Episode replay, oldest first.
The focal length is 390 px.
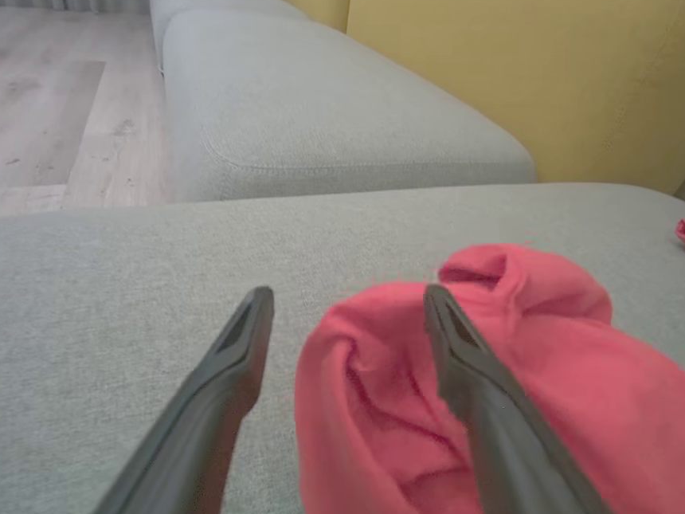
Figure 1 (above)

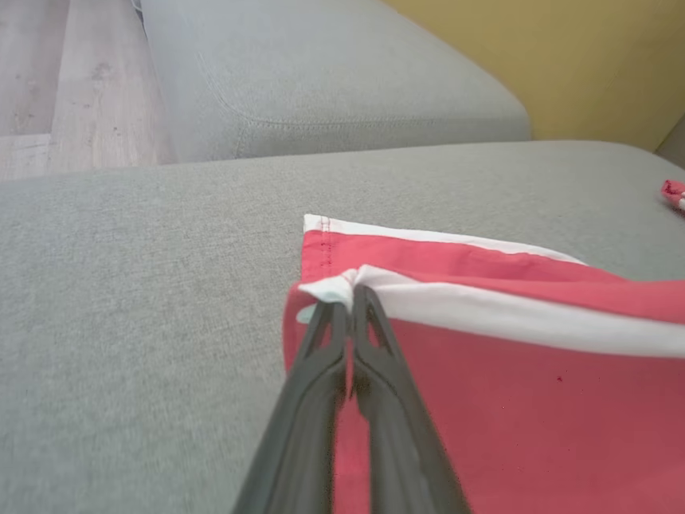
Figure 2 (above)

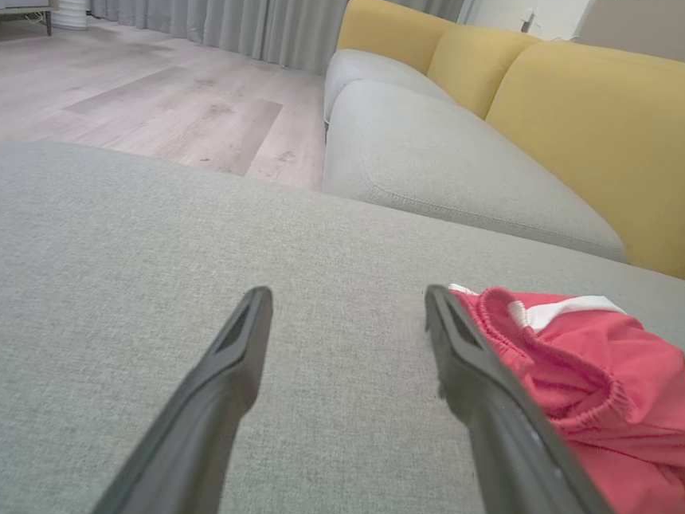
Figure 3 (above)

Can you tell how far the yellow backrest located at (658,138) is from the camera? Looks like 0.765 m.
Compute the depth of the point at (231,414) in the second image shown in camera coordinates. Roughly 0.172 m from the viewpoint.
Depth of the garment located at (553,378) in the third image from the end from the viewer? 0.112 m, roughly.
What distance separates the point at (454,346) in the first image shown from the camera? It's roughly 0.082 m from the lens.
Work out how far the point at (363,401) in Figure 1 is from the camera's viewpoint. Its depth is about 0.112 m.
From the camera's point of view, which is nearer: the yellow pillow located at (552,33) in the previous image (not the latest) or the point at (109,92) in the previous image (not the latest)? The yellow pillow located at (552,33) in the previous image (not the latest), it seems.
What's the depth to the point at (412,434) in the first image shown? About 0.111 m from the camera.
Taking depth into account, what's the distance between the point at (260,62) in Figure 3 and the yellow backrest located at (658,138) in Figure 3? The distance is about 3.203 m.
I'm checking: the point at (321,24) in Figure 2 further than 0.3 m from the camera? yes
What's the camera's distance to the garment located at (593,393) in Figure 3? I'd estimate 0.208 m.
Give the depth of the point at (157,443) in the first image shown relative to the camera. The point at (157,443) in the first image shown sits about 0.060 m away.
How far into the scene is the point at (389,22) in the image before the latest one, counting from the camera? Close to 0.798 m.
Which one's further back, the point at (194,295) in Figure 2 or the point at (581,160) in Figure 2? The point at (581,160) in Figure 2 lies farther out.
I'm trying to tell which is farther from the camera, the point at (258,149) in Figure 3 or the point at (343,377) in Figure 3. That's the point at (258,149) in Figure 3.
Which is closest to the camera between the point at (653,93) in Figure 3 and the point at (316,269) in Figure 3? The closer one is the point at (316,269) in Figure 3.
